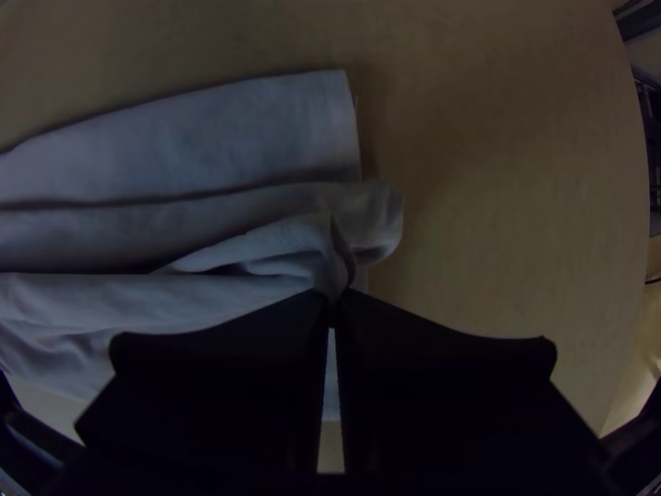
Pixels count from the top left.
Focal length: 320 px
Q1. Determine whether the spot at pixel (190, 213) is positioned at a distance of less than 0.07 m from the camera. Format: JSON
A1. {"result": false}

Q2. Determine whether the spot at pixel (442, 172) is positioned at a distance of less than 0.08 m from the camera. Format: JSON
A2. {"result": false}

Q3. Determine whether the spot at pixel (141, 103) is positioned at a distance of less than 0.08 m from the camera. Format: JSON
A3. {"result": false}

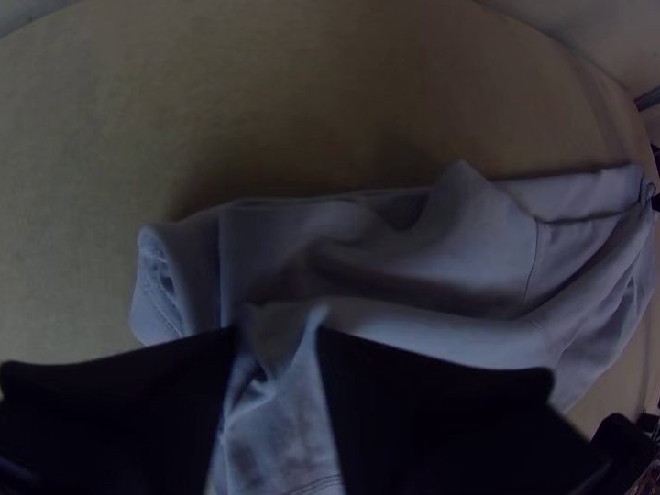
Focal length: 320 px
Q4. Determine whether the spot at pixel (354, 25) is positioned at a distance of less than 0.08 m from the camera. Format: JSON
A4. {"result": false}

Q5. Determine whether the spot at pixel (104, 207) is positioned at a distance of less than 0.3 m from the camera. Format: JSON
A5. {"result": true}

Q6. Determine whether the spot at pixel (490, 327) is positioned at a distance of less than 0.3 m from the camera. Format: JSON
A6. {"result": true}

